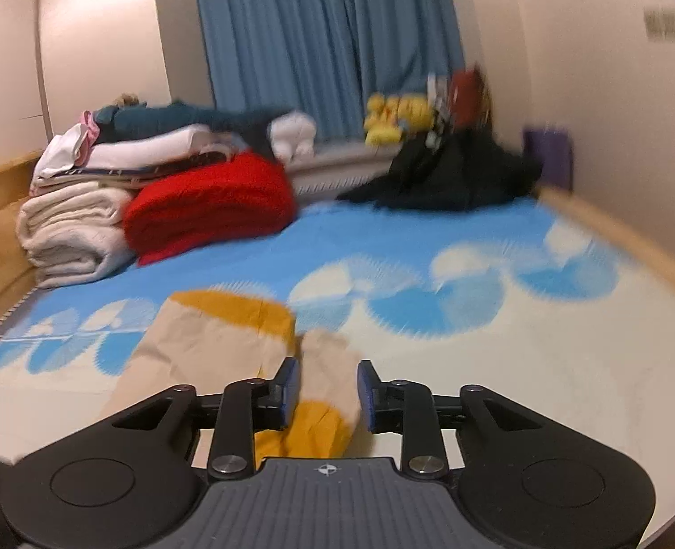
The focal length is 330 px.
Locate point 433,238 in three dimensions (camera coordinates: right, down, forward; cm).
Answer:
(23.8, -9.0, 80.2)

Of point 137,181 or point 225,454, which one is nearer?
point 225,454

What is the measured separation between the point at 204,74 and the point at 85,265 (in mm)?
1377

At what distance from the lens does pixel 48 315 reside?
31.03 inches

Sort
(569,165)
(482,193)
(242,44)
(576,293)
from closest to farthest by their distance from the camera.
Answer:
(576,293), (482,193), (569,165), (242,44)

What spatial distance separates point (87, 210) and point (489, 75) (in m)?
1.748

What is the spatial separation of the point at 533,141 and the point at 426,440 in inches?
57.18

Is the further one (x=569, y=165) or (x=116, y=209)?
(x=569, y=165)

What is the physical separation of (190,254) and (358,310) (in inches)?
26.21

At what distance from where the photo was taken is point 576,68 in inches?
34.85

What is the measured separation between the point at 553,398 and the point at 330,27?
2.177 metres

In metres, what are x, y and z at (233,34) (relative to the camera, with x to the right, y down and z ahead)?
(-0.641, -1.529, 1.638)

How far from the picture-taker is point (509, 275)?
0.595 metres

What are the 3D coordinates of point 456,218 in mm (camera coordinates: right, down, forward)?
(338, -160, 900)

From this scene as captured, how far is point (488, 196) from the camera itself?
35.80 inches

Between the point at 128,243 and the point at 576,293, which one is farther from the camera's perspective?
the point at 128,243

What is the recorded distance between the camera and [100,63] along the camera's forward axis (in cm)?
109.1

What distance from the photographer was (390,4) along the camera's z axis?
62.92 inches

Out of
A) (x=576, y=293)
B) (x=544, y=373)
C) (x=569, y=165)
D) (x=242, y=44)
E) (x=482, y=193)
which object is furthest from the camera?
(x=242, y=44)

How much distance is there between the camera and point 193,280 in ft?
2.686

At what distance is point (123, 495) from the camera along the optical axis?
3.9 cm

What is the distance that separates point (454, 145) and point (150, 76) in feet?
4.417

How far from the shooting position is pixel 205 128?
1015mm
